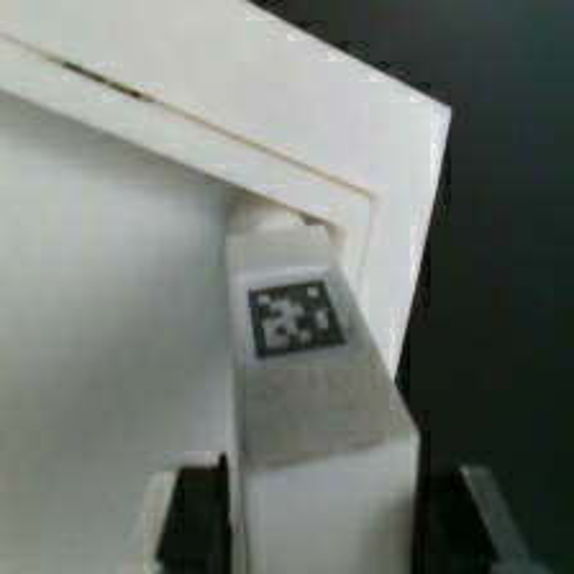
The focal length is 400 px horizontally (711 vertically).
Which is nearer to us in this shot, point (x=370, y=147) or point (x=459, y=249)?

Point (x=370, y=147)

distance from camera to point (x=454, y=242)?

About 17.3 cm

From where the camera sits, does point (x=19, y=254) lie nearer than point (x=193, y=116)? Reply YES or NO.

NO

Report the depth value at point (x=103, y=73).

About 10.7 cm

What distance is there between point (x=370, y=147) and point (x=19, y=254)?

About 11.9 cm

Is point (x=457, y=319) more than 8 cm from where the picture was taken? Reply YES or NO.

YES

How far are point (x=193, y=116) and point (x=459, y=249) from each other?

About 11.8 cm

